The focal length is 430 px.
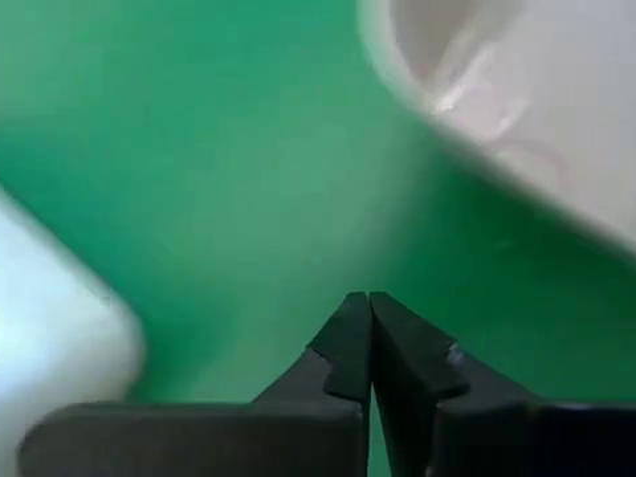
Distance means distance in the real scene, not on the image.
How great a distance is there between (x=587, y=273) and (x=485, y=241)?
3.4cm

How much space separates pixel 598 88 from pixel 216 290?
153 millimetres

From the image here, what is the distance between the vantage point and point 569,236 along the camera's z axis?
142mm

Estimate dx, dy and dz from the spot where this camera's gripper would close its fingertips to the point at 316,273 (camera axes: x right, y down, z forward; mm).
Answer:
(-13, -7, 54)

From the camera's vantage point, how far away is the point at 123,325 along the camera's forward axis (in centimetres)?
17.4

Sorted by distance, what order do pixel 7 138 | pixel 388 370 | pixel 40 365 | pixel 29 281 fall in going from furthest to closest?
pixel 7 138 → pixel 29 281 → pixel 40 365 → pixel 388 370

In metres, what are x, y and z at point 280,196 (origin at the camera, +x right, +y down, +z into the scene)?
(-0.014, -0.016, 0.165)

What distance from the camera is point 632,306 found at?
138mm

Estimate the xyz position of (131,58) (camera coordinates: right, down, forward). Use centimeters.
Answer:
(-7.7, -7.4, 17.8)

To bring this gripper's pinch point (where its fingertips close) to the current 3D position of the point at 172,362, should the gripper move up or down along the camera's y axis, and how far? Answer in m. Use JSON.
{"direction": "down", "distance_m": 0.032}

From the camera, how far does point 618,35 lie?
0.134m

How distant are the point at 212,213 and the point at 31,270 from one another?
0.227 ft

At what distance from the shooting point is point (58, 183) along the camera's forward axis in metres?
0.189

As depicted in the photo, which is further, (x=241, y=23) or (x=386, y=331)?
(x=241, y=23)

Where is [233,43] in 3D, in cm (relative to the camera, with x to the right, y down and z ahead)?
(-3.3, -7.6, 16.8)

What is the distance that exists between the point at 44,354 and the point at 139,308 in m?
0.050

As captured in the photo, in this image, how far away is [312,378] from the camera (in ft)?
0.209

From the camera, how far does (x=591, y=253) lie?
14.0 centimetres

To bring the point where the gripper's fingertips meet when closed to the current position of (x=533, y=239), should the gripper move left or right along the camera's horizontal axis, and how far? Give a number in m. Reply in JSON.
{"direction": "right", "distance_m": 0.061}

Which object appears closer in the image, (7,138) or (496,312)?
(496,312)

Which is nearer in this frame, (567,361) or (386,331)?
(386,331)

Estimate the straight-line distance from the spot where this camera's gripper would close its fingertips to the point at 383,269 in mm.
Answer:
50

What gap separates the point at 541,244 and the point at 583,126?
0.040 metres

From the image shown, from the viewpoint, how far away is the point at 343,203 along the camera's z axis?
0.160 metres

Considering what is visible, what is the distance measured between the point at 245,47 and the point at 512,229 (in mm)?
120

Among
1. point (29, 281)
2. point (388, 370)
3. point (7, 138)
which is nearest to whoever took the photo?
point (388, 370)

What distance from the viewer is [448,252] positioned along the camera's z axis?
0.151 metres
